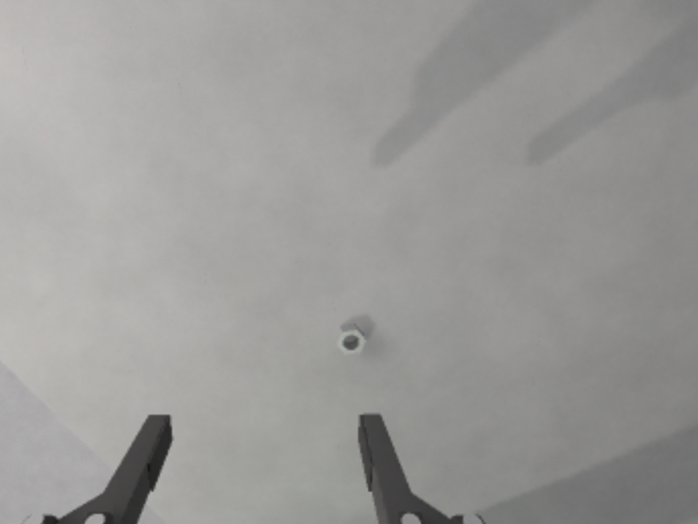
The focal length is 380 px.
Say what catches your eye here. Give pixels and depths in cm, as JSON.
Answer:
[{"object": "nut", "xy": [355, 344], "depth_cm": 25.1}]

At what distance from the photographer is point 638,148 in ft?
0.79

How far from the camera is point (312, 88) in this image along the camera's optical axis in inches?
7.75

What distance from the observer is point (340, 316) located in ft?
0.81

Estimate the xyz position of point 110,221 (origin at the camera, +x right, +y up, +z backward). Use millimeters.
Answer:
(-139, 24, -202)

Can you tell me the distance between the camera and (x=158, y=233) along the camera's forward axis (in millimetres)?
209

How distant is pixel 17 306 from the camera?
210 millimetres

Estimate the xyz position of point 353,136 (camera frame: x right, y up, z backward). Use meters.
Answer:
(0.000, 0.070, -0.210)

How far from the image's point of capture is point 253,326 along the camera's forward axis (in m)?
0.24

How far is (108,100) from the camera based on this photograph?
0.18 metres

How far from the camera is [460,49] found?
0.668 ft
